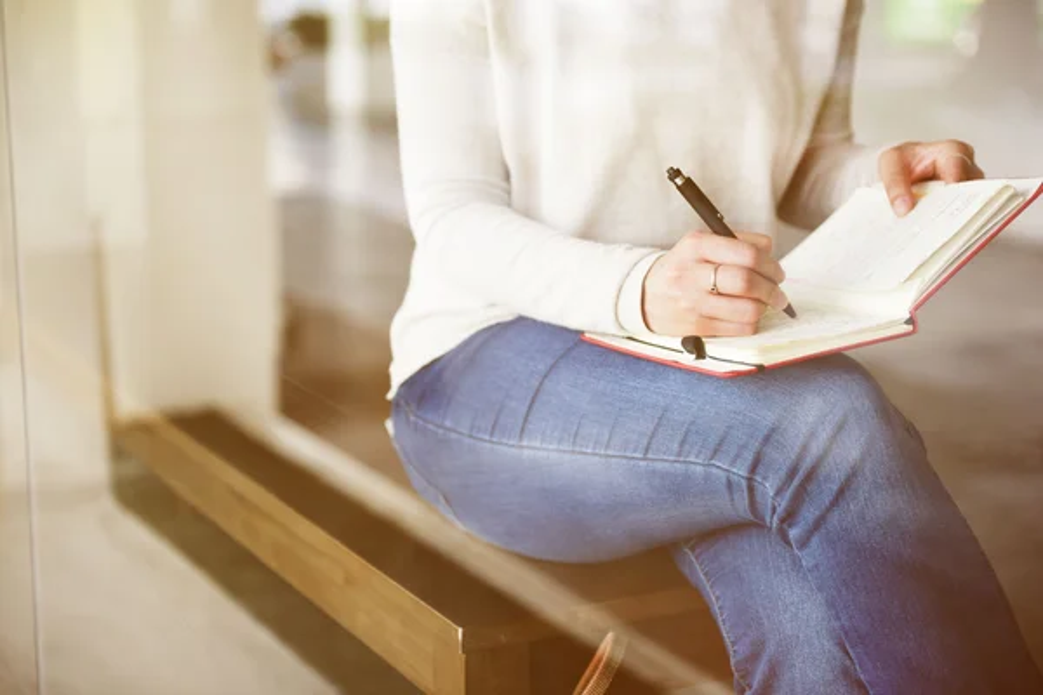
Prompt: real length of the black pen in m? Format: JSON
Response: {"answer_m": 0.13}

Prompt: What's the 3D distance the red notebook cover seen at (847,348) to the black pen seen at (706,211) in m? Format: JSON
Response: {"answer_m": 0.14}

Prompt: how long is the thing, the red notebook cover
I need it in m. Format: JSON
Response: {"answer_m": 0.31}

Prompt: Where along the depth axis is the red notebook cover, counting from the camera in m? Format: JSON
Response: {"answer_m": 1.16}

